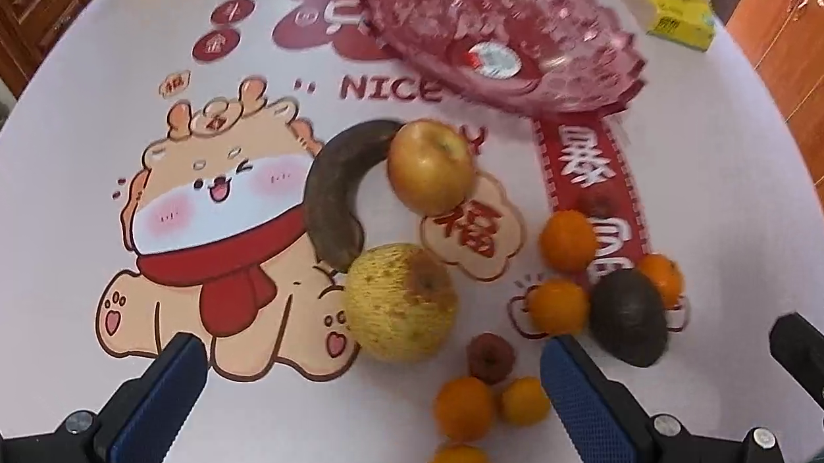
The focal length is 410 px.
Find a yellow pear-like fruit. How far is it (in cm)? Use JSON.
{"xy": [399, 302], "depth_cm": 20.8}
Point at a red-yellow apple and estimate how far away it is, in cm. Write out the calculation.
Position in the image: (430, 167)
Edge pixels: (396, 132), (464, 201)
Span in pixels = √((464 - 396)² + (201 - 132)²) = 97 px
True span ≈ 6.5 cm
Distance from the camera = focal length × true span / span in pixels = 410 × 6.5 / 97 = 27.5 cm
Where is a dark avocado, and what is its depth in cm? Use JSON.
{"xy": [628, 317], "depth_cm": 21.2}
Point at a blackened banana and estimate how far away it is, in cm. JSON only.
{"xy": [335, 193], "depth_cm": 27.5}
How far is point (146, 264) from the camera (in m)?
0.278
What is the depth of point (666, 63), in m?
0.402
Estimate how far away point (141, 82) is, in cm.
37.2
